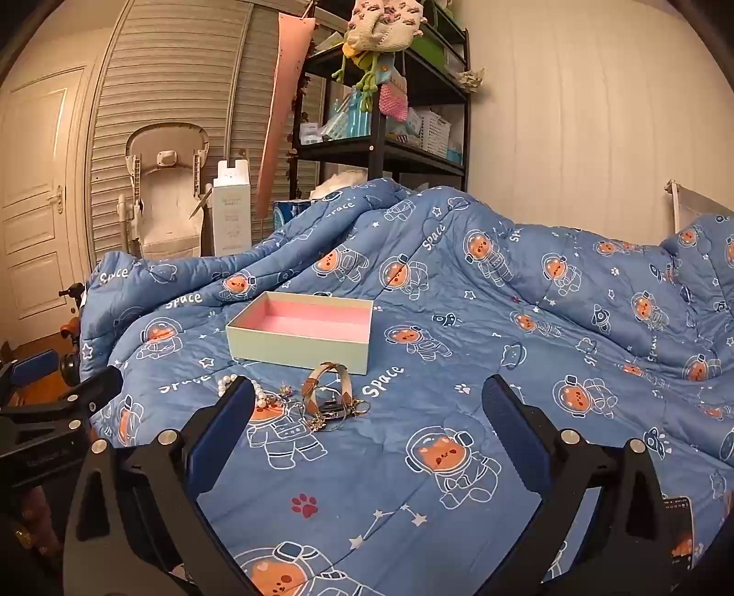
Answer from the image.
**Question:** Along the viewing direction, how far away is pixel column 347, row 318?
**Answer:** ~0.495 meters

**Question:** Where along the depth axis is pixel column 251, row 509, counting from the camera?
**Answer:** ~0.158 meters

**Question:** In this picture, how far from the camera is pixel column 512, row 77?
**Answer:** ~1.026 meters

